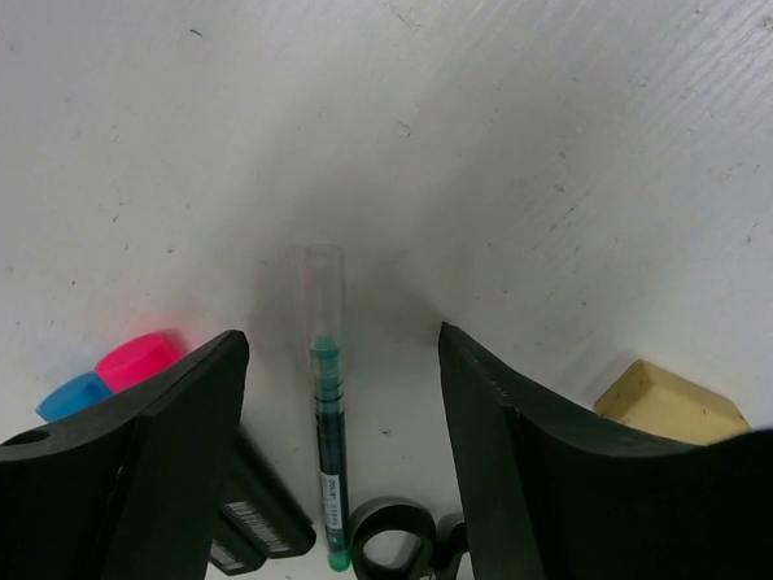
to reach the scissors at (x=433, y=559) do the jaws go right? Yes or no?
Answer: yes
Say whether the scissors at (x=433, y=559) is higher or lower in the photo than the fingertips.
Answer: lower
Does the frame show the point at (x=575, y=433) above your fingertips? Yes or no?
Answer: no
